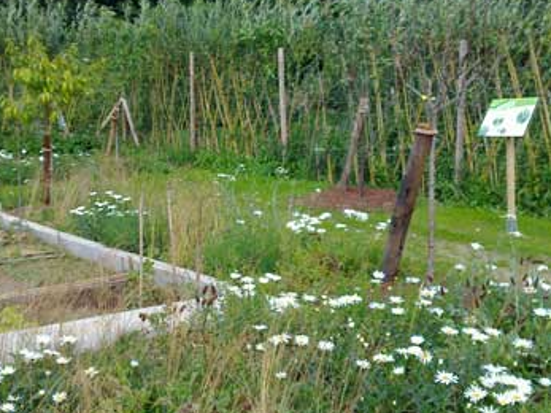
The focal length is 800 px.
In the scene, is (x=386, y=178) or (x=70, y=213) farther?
(x=386, y=178)

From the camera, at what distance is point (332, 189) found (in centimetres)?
811

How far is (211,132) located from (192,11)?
6.35ft

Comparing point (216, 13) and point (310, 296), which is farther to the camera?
point (216, 13)

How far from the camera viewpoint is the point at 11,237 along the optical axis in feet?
19.9

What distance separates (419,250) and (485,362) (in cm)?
283

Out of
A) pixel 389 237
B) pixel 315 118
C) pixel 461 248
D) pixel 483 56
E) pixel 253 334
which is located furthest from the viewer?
pixel 315 118

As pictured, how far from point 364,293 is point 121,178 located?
399 centimetres

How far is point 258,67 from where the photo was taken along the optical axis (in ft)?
34.0

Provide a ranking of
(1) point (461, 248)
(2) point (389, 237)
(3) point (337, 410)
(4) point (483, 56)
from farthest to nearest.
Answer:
(4) point (483, 56) → (1) point (461, 248) → (2) point (389, 237) → (3) point (337, 410)

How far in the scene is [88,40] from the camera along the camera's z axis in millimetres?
13456

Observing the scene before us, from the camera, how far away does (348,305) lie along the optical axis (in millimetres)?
3540

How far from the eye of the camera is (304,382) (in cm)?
282

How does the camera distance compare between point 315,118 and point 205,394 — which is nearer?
point 205,394

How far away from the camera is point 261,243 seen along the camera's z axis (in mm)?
4886

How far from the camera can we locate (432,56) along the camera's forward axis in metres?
8.13

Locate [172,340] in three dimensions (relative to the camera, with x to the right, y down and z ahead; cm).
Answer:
(-40, 52, 309)

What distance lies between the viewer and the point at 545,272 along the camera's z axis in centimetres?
515

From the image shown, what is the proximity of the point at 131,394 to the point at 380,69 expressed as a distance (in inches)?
258

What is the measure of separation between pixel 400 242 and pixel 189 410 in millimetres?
2232

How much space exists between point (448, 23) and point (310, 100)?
233 centimetres

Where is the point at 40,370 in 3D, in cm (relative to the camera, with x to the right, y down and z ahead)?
(-85, 59, 288)

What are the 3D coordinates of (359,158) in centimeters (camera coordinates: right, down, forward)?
(87, -50, 828)
